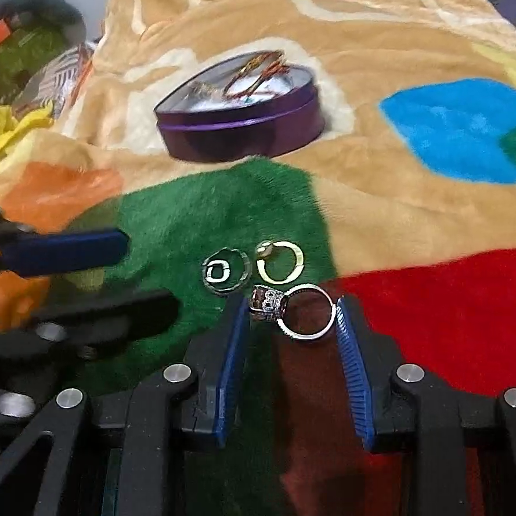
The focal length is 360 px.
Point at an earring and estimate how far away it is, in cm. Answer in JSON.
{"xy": [264, 251], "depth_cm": 15.3}
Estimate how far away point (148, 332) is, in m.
0.11
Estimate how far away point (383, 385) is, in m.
0.07
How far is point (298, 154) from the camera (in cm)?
19.2
